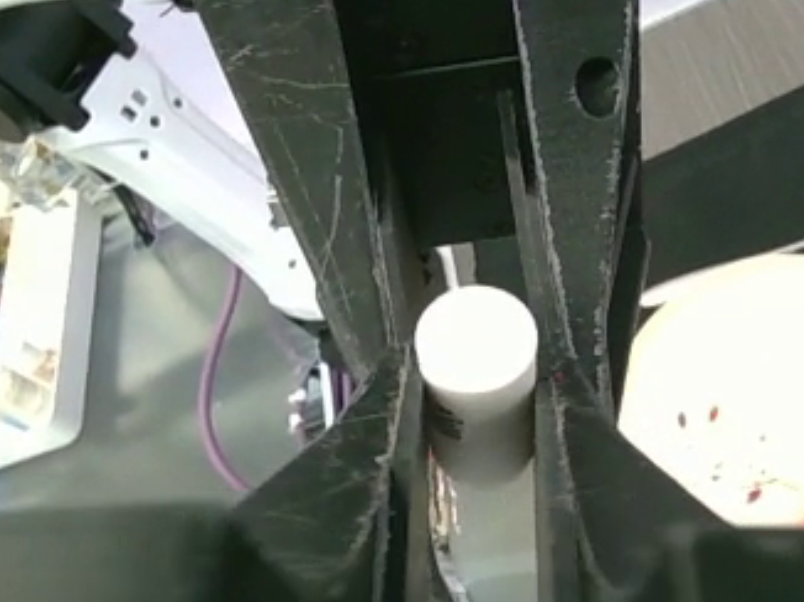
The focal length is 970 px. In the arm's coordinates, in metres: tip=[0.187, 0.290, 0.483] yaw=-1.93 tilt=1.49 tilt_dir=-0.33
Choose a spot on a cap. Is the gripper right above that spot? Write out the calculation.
Cap: at (474, 356)
Spot straight below the gripper: (491, 369)
Gap right in the image ≈ 0.006 m
Gap up in the image ≈ -0.011 m
Image right, in the arm's axes = (cos(yaw), sin(yaw)) = (cos(-1.93), sin(-1.93)) = (-0.352, -0.936)
Image up, in the arm's axes = (-sin(yaw), cos(yaw)) = (0.936, -0.352)
Move = gap right * image right + gap up * image up = 0.006 * (-0.352, -0.936) + (-0.011) * (0.936, -0.352) = (-0.012, -0.002) m
New position = tip + move = (0.187, 0.290) + (-0.012, -0.002) = (0.175, 0.288) m
Distance to move = sqrt((-0.012)^2 + (-0.002)^2) = 0.012 m
Lined up (within 0.02 m)? 0.012 < 0.02, so yes
